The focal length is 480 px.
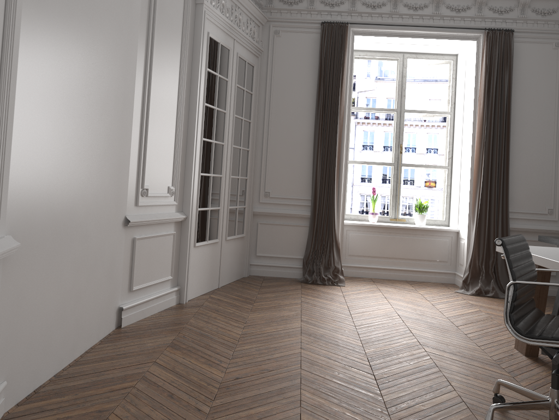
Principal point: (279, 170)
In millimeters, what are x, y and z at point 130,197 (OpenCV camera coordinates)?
(-1123, 198, 3628)

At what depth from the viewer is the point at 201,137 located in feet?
14.9

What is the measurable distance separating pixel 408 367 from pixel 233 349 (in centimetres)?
114

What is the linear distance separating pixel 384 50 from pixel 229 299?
395 cm

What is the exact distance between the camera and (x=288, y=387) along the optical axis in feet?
8.75

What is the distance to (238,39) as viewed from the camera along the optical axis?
17.1 feet

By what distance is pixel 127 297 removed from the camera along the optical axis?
366 cm

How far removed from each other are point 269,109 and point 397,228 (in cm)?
222

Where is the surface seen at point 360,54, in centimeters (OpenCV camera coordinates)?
(110, -158, 659)

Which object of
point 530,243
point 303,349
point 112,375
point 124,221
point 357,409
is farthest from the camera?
point 530,243

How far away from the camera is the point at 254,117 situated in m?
5.79

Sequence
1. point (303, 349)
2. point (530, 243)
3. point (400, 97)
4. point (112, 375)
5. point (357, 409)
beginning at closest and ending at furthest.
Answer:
point (357, 409)
point (112, 375)
point (303, 349)
point (530, 243)
point (400, 97)

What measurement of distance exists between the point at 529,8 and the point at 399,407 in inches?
204

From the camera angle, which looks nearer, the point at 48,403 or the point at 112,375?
the point at 48,403

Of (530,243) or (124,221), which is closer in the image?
(124,221)

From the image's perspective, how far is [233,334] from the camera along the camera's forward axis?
11.6ft

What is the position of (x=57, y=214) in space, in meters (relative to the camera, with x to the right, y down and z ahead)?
(-1.18, 0.23, 2.58)

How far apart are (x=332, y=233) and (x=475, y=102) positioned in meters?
2.34

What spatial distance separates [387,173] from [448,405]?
277 inches

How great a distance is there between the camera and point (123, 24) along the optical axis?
3.32m

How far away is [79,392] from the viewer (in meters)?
2.46

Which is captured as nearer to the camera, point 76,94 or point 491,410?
point 491,410

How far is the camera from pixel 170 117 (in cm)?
411
